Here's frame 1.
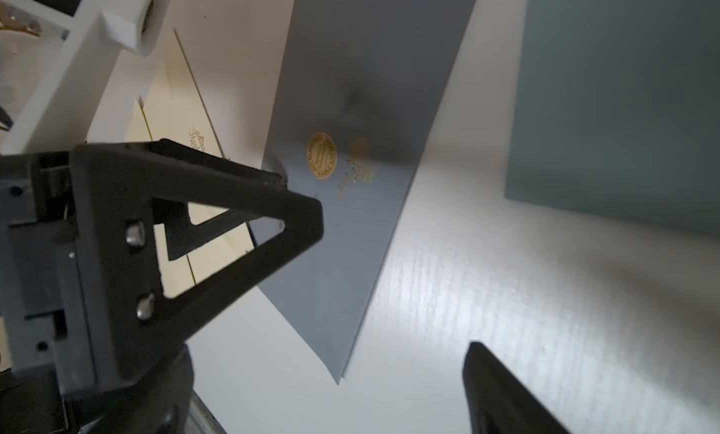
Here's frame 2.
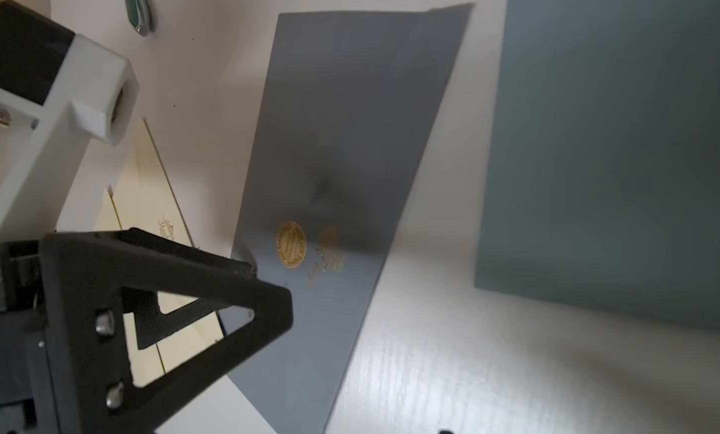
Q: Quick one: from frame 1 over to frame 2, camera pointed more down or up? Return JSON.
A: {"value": "up"}
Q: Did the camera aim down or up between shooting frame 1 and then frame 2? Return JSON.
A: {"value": "up"}
